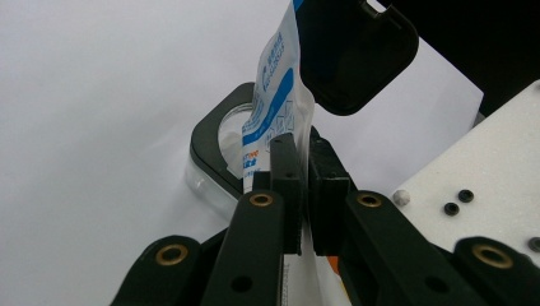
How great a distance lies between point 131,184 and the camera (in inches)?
8.68

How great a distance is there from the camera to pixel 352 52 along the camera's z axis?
165 mm

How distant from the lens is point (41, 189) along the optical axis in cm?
19.9

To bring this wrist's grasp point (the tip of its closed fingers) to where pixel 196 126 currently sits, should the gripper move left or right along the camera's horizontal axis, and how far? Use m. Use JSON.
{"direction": "left", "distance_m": 0.054}

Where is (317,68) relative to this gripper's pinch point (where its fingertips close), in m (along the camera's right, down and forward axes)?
(0.021, -0.058, 0.069)

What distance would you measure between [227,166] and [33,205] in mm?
148

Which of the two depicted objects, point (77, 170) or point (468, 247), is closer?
point (468, 247)

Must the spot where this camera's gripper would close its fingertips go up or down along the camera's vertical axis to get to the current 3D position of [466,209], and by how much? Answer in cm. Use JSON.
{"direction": "down", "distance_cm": 1.7}

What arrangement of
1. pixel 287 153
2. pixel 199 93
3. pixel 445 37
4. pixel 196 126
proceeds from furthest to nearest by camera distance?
pixel 445 37 > pixel 199 93 > pixel 196 126 > pixel 287 153

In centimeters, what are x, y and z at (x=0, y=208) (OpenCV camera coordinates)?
(-18.4, 3.8, 18.8)

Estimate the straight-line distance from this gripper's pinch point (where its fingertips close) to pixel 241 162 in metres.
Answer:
0.066

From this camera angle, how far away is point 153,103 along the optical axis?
251 mm

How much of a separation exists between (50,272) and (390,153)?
1.086 feet

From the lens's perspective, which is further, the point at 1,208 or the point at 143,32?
the point at 143,32

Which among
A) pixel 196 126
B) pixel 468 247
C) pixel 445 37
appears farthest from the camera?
pixel 445 37

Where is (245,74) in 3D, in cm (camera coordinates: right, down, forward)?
(-2.7, -8.4, 29.7)

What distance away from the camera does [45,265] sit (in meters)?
0.184

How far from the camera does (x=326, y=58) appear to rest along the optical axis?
6.86 inches

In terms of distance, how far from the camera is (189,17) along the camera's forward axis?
30.0 cm

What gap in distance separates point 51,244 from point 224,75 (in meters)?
0.202

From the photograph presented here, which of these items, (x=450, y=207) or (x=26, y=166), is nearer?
(x=450, y=207)

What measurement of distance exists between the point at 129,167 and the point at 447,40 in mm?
749

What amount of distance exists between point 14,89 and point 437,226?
11.71 inches

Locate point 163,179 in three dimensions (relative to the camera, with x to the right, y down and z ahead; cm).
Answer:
(-8.9, 2.2, 23.0)

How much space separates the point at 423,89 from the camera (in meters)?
0.387

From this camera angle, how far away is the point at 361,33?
15.6 centimetres

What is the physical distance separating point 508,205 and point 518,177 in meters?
0.011
